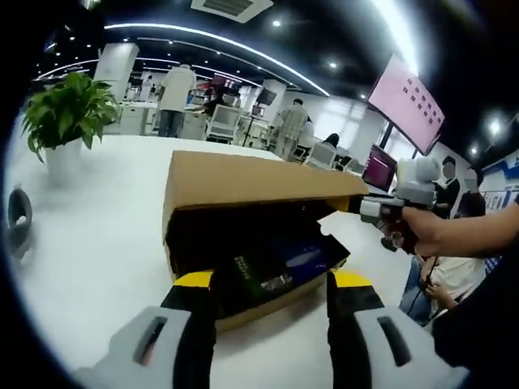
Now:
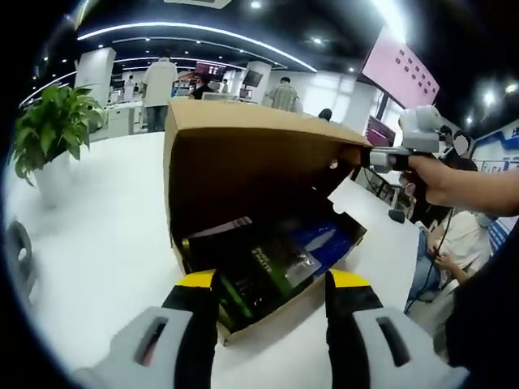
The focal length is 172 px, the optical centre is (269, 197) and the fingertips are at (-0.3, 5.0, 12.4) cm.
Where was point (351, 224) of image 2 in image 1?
[336, 246]
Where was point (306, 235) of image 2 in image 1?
[290, 252]
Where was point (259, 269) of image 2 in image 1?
[238, 275]
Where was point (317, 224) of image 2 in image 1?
[303, 242]
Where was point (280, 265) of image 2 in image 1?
[259, 274]
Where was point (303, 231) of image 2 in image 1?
[287, 248]
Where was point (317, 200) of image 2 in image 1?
[306, 221]
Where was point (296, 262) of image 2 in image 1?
[275, 275]
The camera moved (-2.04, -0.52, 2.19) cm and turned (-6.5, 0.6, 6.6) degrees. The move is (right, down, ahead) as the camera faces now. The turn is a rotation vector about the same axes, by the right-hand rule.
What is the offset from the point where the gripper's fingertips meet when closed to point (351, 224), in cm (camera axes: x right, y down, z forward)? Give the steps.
In image 1: (336, 246)
Lens distortion: too large to triangulate
Estimated depth ~ 30.1 cm
Right of the camera ~ 15.9 cm
Down from the camera ~ 5.1 cm
Offset = (right, down, depth) - fingertips = (15.9, 5.1, 30.1) - (-0.3, 5.0, 12.4) = (16.2, 0.1, 17.7) cm
Would closing now pinch that exact spot? no
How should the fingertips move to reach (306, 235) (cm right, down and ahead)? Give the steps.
In image 1: (290, 252)
Lens distortion: too large to triangulate
Estimated depth ~ 27.7 cm
Right of the camera ~ 6.3 cm
Down from the camera ~ 6.3 cm
Offset = (right, down, depth) - fingertips = (6.3, 6.3, 27.7) - (-0.3, 5.0, 12.4) = (6.6, 1.3, 15.3) cm
Would closing now pinch that exact spot? no
